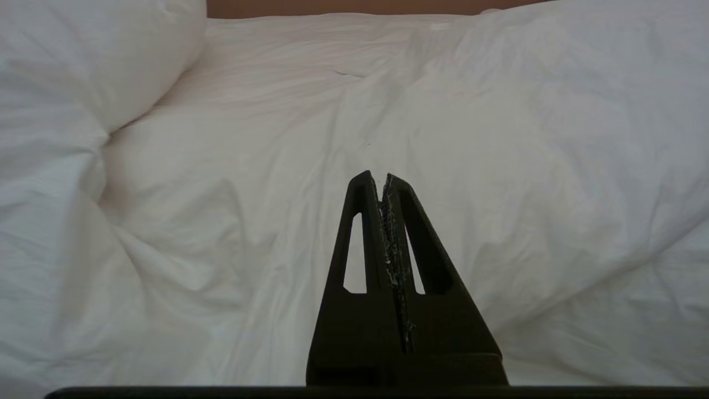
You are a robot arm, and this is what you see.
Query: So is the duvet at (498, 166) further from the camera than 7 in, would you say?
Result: Yes
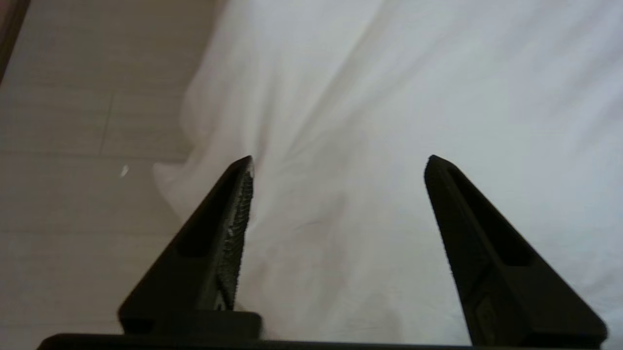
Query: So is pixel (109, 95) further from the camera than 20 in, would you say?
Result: Yes
